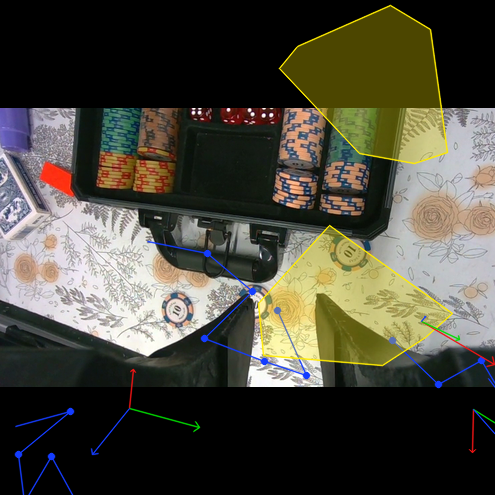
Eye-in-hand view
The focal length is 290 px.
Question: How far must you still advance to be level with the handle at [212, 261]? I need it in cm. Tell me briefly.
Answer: Approximately 11.3 centimetres.

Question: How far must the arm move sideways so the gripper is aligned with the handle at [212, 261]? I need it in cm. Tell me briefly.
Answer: From here, 7.5 centimetres left.

